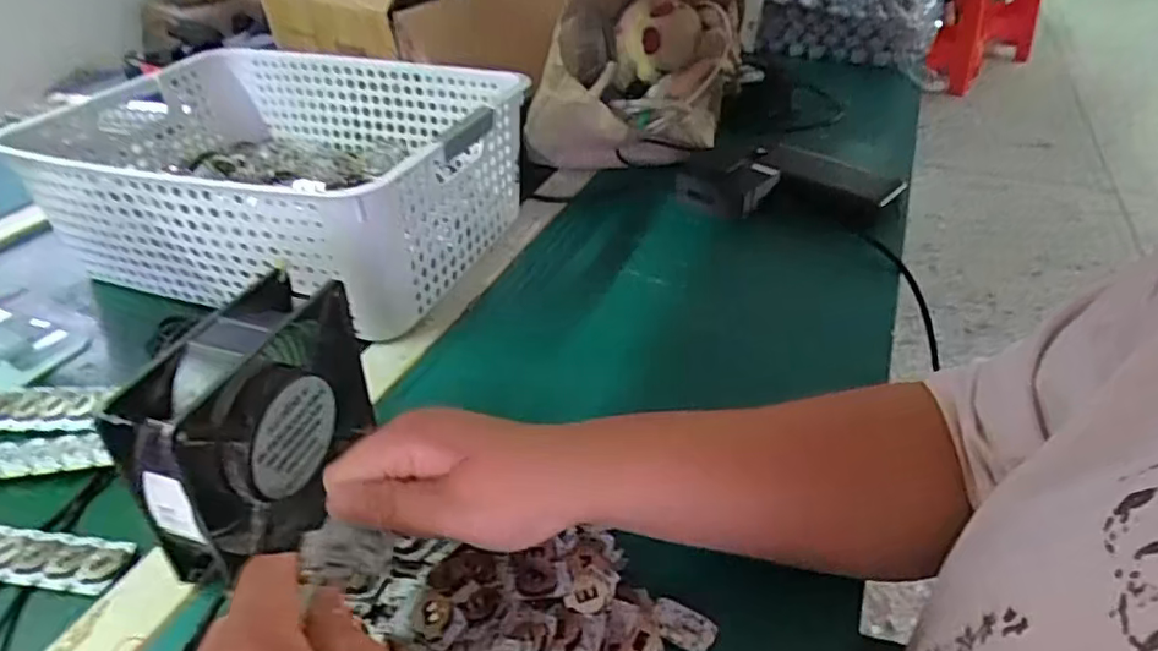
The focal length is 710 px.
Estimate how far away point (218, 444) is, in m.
0.335
